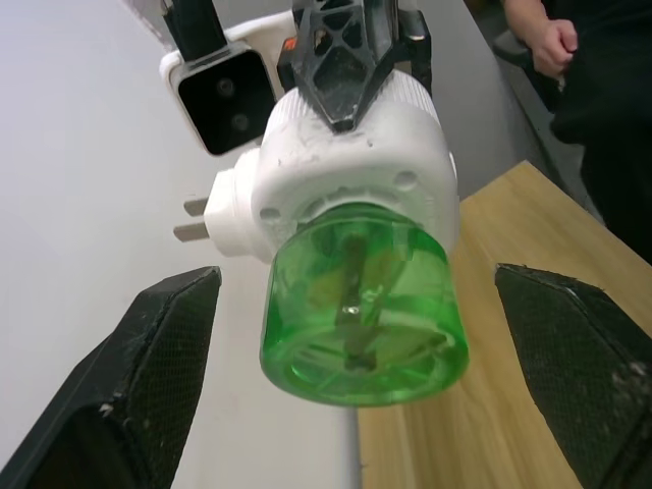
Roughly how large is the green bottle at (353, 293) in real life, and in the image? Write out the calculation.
Actual size ≈ 4.8 cm
Opposite edges: (339, 207), (372, 404)
Size in the image = √((372 - 339)² + (404 - 207)²) = 200 px
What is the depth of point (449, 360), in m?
0.086
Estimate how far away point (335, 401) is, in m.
0.098
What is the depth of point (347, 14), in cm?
11.6
